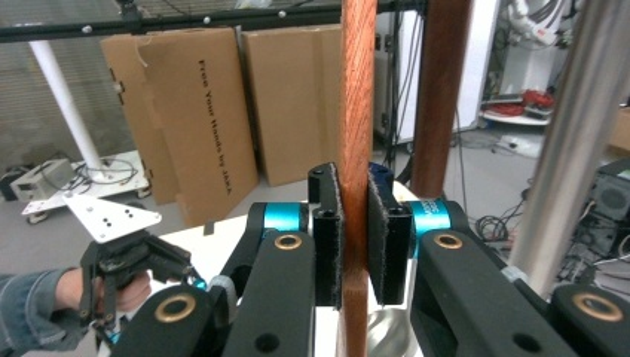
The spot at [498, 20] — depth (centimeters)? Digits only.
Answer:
228
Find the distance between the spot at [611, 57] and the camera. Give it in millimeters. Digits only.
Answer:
104
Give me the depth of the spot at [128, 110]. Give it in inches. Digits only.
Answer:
63
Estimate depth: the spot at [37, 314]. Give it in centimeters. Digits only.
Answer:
38
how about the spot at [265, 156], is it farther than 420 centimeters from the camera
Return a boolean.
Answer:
false
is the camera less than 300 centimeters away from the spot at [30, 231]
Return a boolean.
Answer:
true
